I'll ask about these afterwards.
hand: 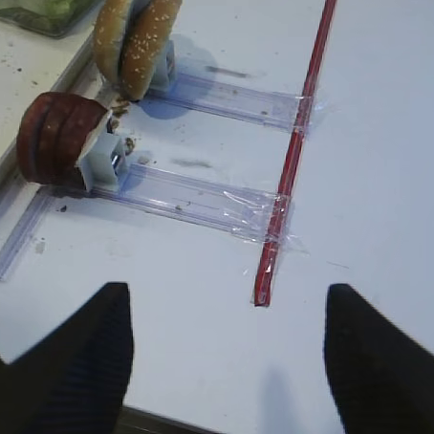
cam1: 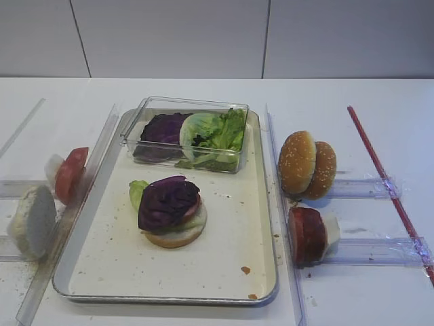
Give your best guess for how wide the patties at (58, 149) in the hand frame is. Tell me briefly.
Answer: Around 1.6 in across.
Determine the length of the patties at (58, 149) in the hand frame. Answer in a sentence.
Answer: It's about 2.4 in long.
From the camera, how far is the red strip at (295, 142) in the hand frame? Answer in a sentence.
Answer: The camera is 14.3 in from the red strip at (295, 142) in the hand frame.
